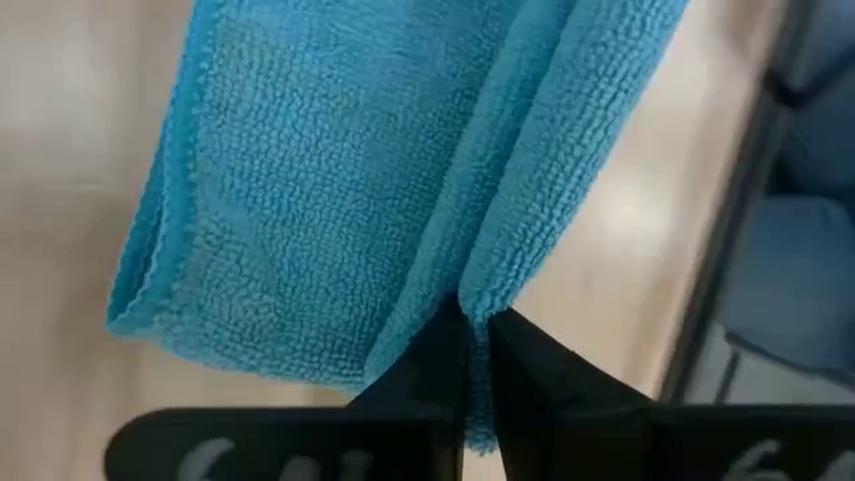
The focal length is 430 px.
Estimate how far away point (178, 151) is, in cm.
10.7
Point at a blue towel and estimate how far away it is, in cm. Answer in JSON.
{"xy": [390, 127], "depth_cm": 12.1}
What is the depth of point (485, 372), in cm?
9.3
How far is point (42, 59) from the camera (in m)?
0.100
